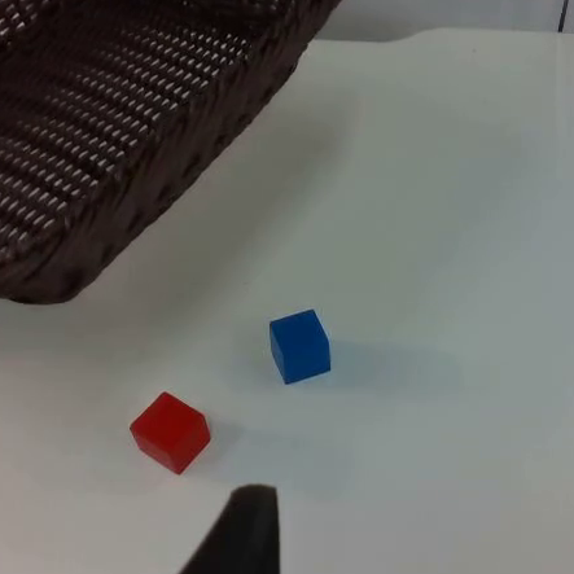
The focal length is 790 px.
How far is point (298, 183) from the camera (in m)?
0.60
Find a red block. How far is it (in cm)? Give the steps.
Pixel: (169, 432)
Opposite edges: (145, 410), (198, 454)
Span in pixels = √((198 - 145)² + (454 - 410)²) = 69 px
True span ≈ 3.9 cm
Distance from the camera = focal length · true span / span in pixels = 790 · 3.9 / 69 = 44.7 cm
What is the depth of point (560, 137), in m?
0.62
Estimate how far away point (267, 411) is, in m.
0.47
